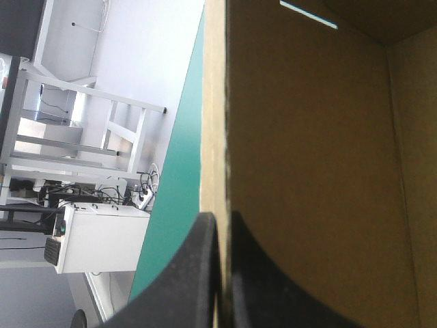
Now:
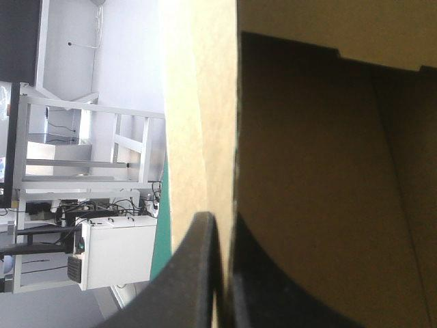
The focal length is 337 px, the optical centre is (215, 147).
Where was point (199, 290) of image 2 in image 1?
on the gripper
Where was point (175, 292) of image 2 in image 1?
on the gripper
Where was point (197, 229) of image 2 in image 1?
on the gripper
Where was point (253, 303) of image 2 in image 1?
on the gripper
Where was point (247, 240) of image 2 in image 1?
on the gripper
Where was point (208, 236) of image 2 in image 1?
on the gripper
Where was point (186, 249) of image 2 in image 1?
on the gripper
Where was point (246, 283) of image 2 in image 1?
on the gripper
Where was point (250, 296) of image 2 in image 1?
on the gripper
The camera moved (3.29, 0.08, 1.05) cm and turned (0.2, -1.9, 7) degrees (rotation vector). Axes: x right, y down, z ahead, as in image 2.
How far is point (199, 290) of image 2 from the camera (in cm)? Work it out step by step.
Same point in image 1: it moves with the camera, so can't triangulate
Depth ≈ 7.1 cm
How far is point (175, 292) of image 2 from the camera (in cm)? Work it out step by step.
Same point in image 1: it moves with the camera, so can't triangulate
Depth ≈ 7.1 cm
